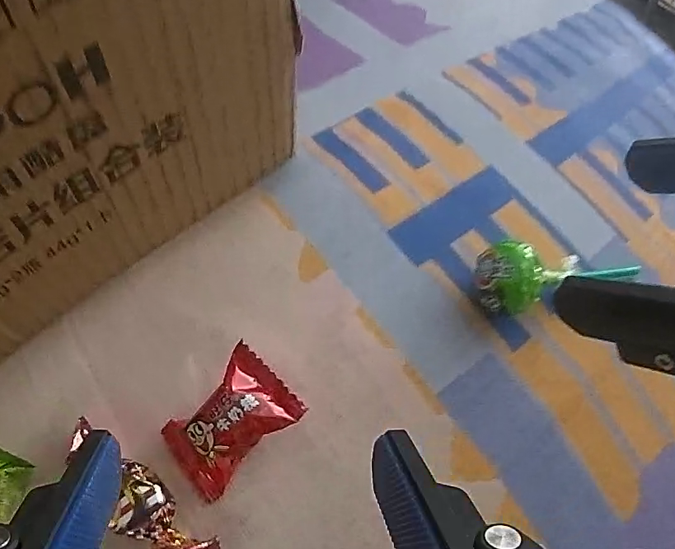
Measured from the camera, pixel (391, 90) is 8.8 in away.
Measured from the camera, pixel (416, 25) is 10.0 in away.
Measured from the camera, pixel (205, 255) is 7.0 in away.
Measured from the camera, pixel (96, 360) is 6.1 in away.
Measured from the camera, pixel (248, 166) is 7.0 in away.
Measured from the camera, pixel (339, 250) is 7.1 in away.
